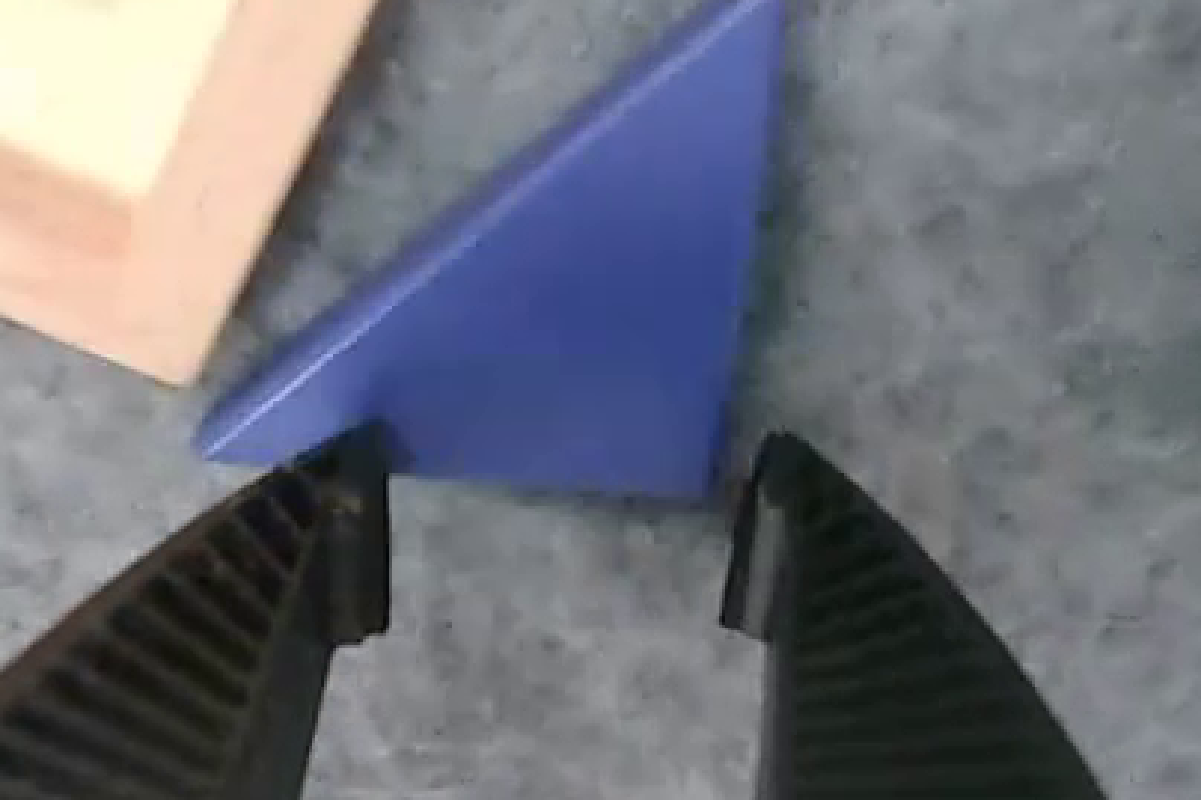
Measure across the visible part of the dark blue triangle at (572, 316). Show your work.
True span: about 3.3 cm
Edge pixels: (473, 195), (710, 485)
Span in the image = sqrt((710 - 473)^2 + (485 - 195)^2) = 375 px
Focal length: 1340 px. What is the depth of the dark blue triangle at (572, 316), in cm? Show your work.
Distance = focal length * true span / span in the image = 1340 * 3.3 / 375 = 11.8 cm
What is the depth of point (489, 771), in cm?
14.5
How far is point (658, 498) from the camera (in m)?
0.129
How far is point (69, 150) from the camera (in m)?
0.113
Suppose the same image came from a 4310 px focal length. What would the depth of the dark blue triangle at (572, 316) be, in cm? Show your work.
Distance = focal length * true span / span in the image = 4310 * 3.3 / 375 = 37.9 cm
